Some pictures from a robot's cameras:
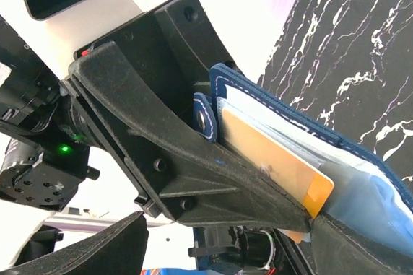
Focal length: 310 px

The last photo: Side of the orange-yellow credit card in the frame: right.
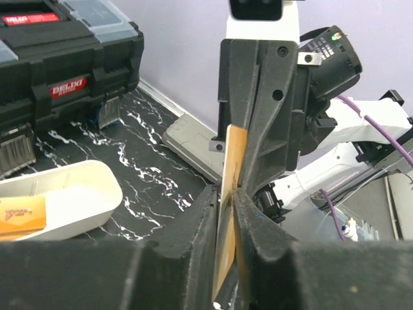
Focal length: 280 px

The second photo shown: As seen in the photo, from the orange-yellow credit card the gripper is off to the right.
